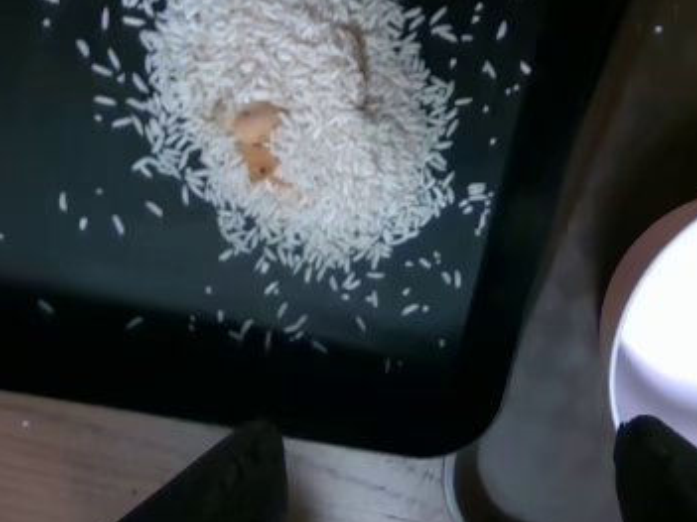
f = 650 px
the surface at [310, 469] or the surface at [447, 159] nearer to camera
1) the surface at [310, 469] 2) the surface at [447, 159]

2

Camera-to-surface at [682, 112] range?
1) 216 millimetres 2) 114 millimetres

1

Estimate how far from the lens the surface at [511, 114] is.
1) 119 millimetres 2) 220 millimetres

2

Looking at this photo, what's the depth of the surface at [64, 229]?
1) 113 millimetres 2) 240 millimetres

2

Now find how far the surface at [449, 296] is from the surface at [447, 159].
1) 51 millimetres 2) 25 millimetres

1

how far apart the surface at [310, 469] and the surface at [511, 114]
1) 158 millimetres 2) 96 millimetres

1

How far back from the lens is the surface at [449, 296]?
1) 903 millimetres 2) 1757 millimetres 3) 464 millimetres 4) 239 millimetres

4

